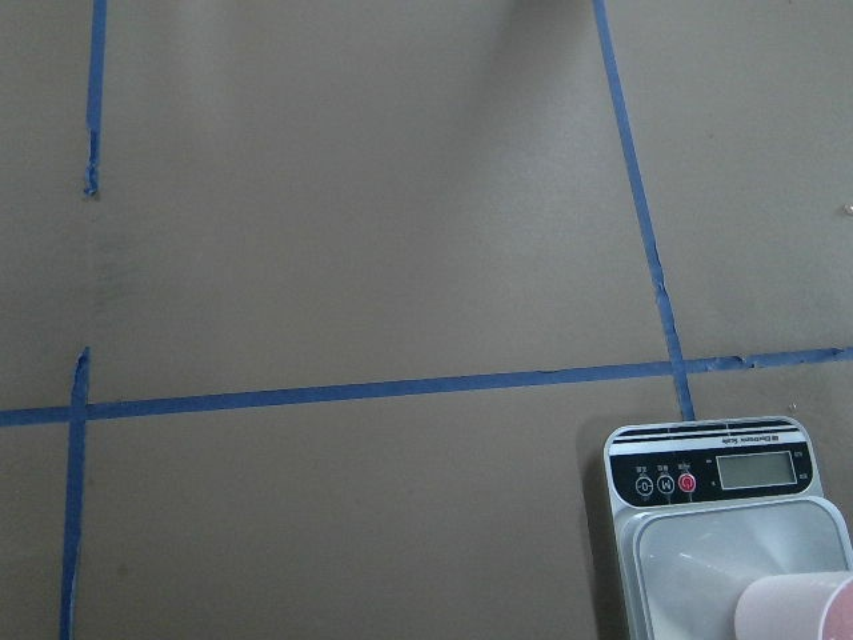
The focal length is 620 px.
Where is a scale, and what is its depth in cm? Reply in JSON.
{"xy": [721, 507], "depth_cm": 39.0}
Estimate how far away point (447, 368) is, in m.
0.422
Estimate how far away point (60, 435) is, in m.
0.379
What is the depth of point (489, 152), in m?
0.472
